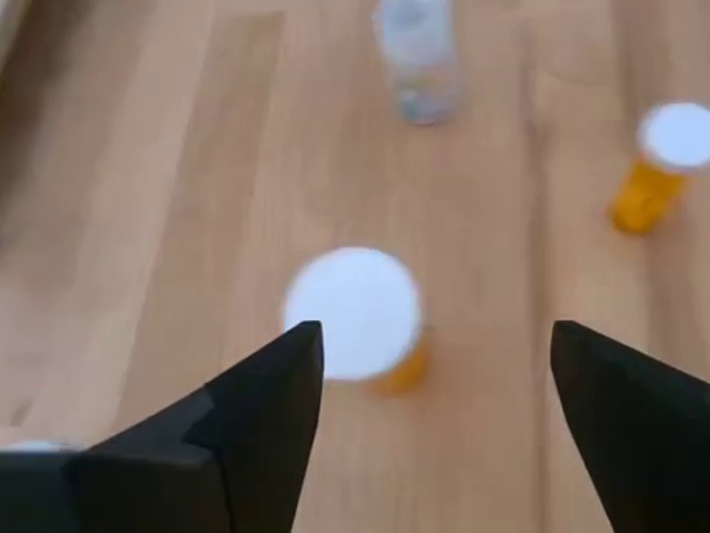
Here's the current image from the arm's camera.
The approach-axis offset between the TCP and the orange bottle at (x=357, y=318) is 49 mm.
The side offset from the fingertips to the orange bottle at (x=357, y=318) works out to 20 mm left.
